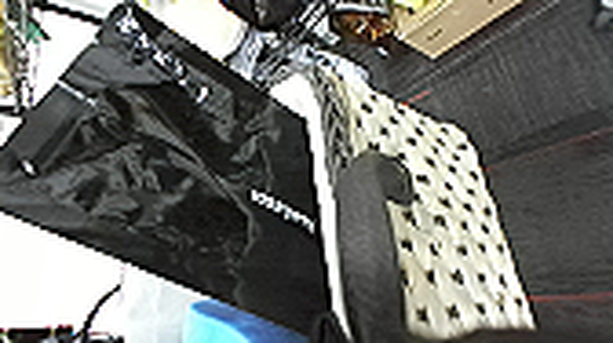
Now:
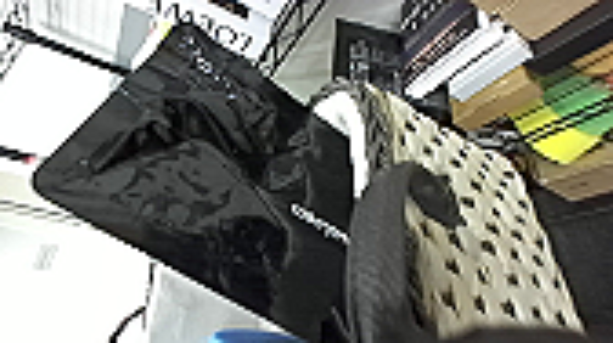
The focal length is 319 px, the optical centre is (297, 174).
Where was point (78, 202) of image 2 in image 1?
moved
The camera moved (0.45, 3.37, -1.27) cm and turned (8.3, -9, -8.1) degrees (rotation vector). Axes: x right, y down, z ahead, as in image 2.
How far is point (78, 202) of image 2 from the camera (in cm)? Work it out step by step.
Match in image 1: it moved, so can't triangulate
Depth by eye ≈ 16.6 cm
